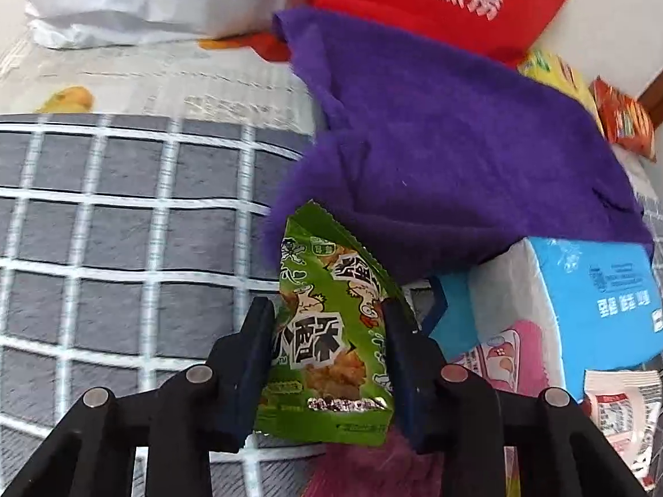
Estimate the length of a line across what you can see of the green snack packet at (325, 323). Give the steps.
True size ~ 3.2 cm
Edges: (277, 316), (384, 332)
Apparent size = sqrt((384 - 277)**2 + (332 - 316)**2) = 108 px
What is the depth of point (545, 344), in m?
0.131
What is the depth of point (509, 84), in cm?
30.8
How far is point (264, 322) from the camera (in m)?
0.098
